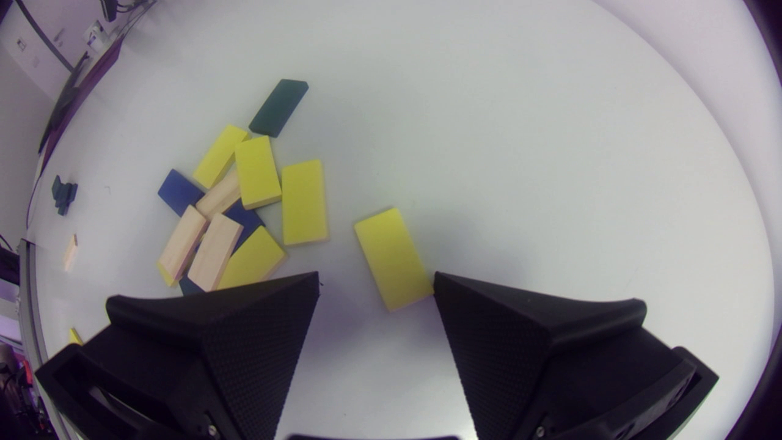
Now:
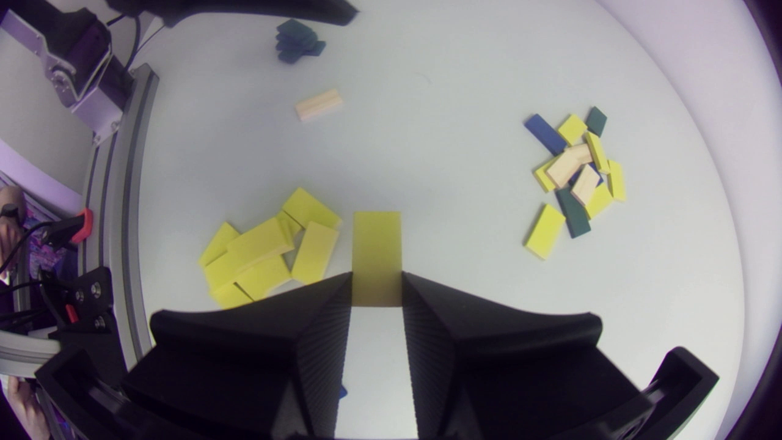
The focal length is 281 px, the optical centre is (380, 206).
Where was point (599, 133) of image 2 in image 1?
[272, 126]
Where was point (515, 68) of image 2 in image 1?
[180, 108]
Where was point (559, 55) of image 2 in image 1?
[258, 36]
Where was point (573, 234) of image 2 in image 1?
hidden
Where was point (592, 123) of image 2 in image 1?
[261, 117]
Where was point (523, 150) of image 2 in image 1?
[156, 234]
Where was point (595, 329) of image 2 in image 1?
on the gripper
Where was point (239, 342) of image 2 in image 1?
on the gripper
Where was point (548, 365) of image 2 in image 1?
on the gripper
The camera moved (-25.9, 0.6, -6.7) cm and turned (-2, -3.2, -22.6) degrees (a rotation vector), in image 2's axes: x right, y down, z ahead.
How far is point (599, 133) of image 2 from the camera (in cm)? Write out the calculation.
Match in image 1: (272, 126)
Lens distortion: too large to triangulate
Depth ≈ 21.8 cm
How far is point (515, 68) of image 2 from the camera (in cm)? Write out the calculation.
Match in image 1: (180, 108)
Lens distortion: too large to triangulate
Depth ≈ 25.1 cm
